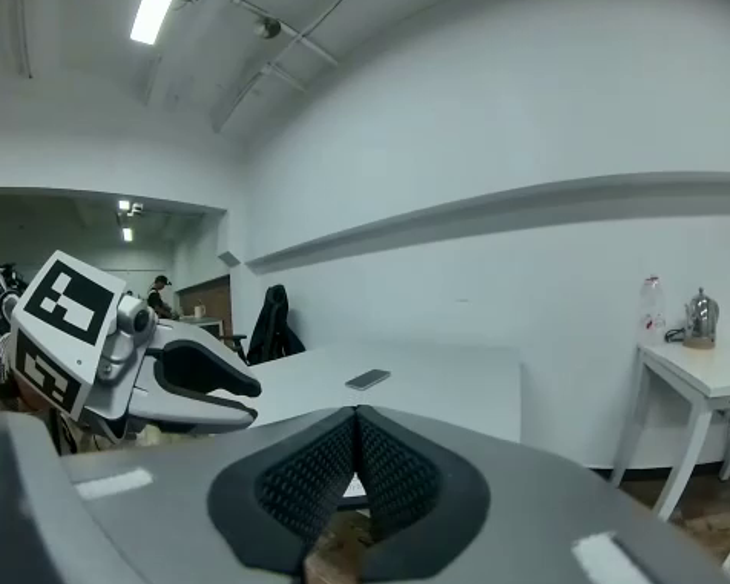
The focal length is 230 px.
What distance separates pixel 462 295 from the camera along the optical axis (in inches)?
45.75

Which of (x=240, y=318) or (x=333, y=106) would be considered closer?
(x=333, y=106)

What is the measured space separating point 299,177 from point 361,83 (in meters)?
0.845

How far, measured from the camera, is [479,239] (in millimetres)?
1099

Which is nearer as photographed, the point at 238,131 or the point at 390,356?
the point at 390,356

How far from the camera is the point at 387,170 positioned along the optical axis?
124.6 centimetres

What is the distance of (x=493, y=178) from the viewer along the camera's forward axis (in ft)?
2.988

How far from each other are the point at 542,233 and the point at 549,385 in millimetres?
716

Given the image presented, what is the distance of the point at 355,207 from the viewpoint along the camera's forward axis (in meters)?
1.394

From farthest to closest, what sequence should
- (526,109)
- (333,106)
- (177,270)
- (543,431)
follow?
(177,270) → (333,106) → (543,431) → (526,109)

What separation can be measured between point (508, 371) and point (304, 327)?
163.5 centimetres

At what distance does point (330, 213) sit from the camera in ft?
5.009

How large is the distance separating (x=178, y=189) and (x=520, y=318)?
297.6 centimetres

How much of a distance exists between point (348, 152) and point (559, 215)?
1275 mm

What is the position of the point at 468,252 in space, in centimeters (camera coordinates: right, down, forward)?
(53.4, -20.7, 113.7)

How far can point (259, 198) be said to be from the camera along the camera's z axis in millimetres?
2135

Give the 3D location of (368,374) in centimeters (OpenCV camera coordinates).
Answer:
(1.3, 28.5, 77.2)

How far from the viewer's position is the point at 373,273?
1505 millimetres

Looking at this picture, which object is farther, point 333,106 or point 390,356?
point 333,106

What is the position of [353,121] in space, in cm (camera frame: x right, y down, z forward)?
(-7.6, -115.9, 137.9)

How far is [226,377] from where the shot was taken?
0.630ft

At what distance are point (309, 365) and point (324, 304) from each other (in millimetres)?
897

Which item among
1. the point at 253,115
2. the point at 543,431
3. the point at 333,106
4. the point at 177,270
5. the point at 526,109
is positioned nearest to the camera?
the point at 526,109
